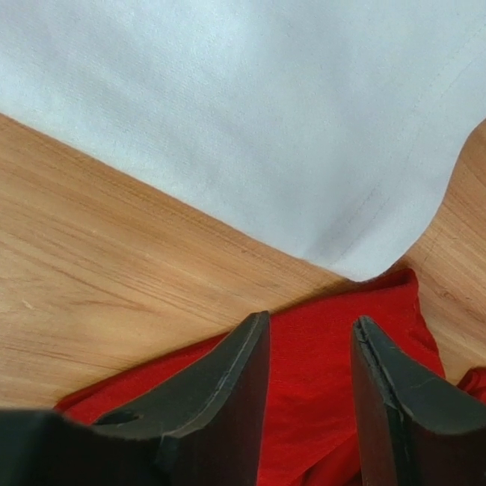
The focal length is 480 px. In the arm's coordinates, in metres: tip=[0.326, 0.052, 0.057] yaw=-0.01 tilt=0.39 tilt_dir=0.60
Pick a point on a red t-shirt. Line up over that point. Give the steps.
Red t-shirt: pixel (310, 449)
Where the gripper would land: (273, 246)
Gap right in the picture ≈ 0.006 m
Gap up in the picture ≈ -0.108 m
Picture right, in the arm's axes = (cos(yaw), sin(yaw)) = (cos(-0.01), sin(-0.01)) = (1.000, -0.010)
Picture up, in the arm's axes = (-sin(yaw), cos(yaw)) = (0.010, 1.000)
Move = gap right · picture right + gap up · picture up = 0.006 · (1.000, -0.010) + (-0.108) · (0.010, 1.000) = (0.005, -0.108) m
Goal = tip + move = (0.326, 0.052) + (0.005, -0.108) = (0.331, -0.056) m
Length of the move = √(0.005² + (-0.108)²) = 0.108 m
Lined up to begin with (within 0.02 m)? 0.108 ≥ 0.02, so no
